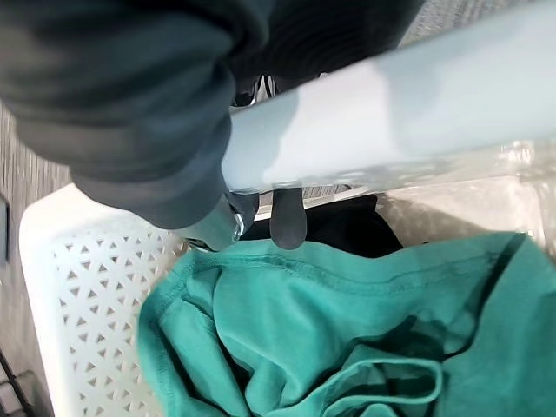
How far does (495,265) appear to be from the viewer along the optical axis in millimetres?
139

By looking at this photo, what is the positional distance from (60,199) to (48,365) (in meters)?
0.091

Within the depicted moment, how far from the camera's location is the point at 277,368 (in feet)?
0.506

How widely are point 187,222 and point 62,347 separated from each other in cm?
12.9

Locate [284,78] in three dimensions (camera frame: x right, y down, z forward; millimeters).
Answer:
(5, -38, 72)

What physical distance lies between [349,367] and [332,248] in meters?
0.061

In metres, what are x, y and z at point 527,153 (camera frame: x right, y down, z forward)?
(0.119, -0.031, 0.123)

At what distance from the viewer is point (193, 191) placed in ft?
0.207

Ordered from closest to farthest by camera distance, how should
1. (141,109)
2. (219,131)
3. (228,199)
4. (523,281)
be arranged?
(141,109), (219,131), (228,199), (523,281)

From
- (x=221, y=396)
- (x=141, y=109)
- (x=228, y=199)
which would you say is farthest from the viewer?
(x=221, y=396)

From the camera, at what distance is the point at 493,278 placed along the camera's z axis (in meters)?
0.138

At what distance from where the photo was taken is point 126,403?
0.550ft

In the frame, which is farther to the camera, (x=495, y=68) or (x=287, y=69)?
(x=287, y=69)

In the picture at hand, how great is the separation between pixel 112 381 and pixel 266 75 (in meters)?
0.186

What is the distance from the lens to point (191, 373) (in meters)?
0.168

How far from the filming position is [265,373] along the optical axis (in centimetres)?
15.5

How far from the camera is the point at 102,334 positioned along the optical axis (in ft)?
0.524

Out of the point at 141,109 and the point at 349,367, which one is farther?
the point at 349,367

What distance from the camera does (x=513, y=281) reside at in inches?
5.14

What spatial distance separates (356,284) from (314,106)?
11.2 cm

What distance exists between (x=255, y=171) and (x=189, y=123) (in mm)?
27

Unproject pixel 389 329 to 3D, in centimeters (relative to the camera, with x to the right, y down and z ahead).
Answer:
(6.7, 5.8, 14.7)

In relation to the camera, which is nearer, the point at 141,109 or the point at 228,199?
the point at 141,109
